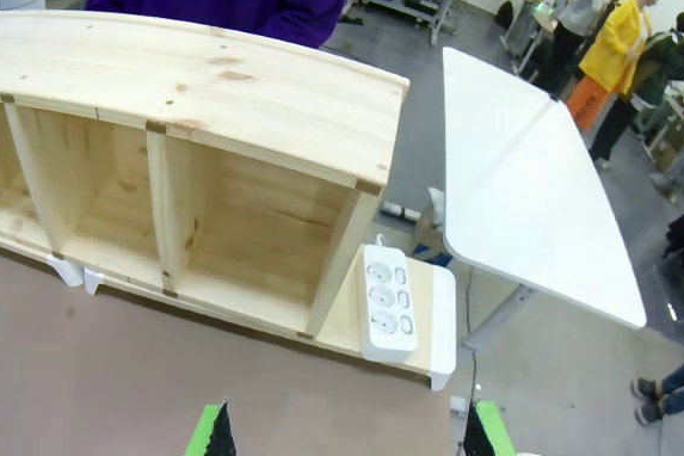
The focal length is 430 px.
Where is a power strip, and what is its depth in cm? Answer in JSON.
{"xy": [388, 297], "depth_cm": 60.0}
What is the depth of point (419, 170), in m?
2.584
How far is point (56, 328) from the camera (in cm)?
53.3
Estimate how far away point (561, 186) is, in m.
1.137
